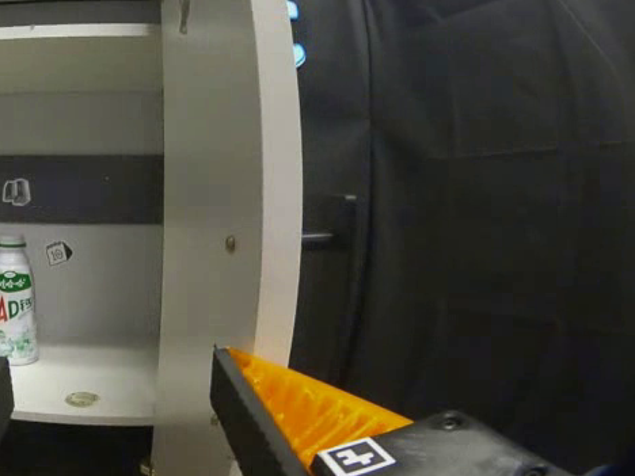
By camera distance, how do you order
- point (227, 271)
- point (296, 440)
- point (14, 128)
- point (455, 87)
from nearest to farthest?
point (296, 440) < point (227, 271) < point (14, 128) < point (455, 87)

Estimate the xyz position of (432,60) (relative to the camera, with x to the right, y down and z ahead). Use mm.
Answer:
(324, -449, 981)

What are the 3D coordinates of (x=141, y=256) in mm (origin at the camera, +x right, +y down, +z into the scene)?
(-271, 37, 639)

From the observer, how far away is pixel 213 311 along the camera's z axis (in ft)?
0.678

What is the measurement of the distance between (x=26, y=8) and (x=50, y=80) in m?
0.188

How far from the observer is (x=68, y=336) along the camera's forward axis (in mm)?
598

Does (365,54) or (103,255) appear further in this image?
(365,54)

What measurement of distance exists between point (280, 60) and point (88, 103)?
566mm

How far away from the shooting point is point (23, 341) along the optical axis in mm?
461

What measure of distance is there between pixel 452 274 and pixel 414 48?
0.612m

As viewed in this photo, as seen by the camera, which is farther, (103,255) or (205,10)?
(103,255)

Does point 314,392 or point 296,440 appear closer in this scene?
point 296,440

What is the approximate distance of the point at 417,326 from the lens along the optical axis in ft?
3.410

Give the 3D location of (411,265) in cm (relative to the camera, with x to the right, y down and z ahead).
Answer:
(23.9, 8.0, 106.4)

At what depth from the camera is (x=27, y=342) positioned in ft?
1.533

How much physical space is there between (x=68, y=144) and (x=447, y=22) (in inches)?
35.90

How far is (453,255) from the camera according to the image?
966 mm

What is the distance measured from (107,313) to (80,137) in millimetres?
328

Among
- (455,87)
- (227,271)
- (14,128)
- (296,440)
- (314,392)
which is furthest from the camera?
(455,87)

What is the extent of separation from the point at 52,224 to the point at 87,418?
0.355 metres

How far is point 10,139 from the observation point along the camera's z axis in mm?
518

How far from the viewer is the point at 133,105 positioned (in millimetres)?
597

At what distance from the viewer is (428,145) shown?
101.5 cm
